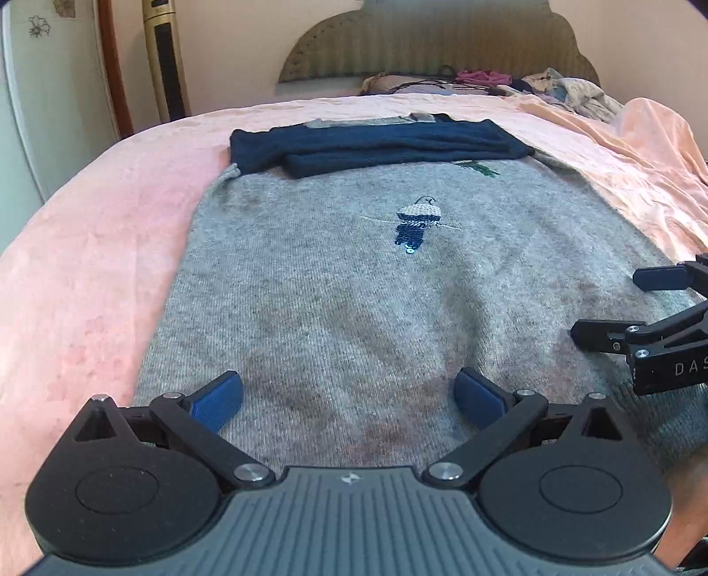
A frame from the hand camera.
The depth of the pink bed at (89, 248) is 241 millimeters.
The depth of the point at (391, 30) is 1136 millimeters.
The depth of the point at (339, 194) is 274 millimeters.
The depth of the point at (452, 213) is 242 millimeters.
